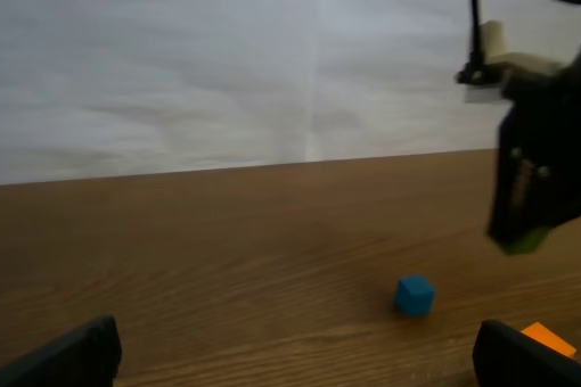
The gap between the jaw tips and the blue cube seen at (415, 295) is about 11.2 in.
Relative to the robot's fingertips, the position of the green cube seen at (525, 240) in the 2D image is higher.
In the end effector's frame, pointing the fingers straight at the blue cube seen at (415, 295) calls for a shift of 4.1 in right and 6.2 in down.
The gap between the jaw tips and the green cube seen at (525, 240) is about 9.1 in.
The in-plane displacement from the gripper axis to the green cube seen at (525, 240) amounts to 6.1 in right and 2.5 in down.
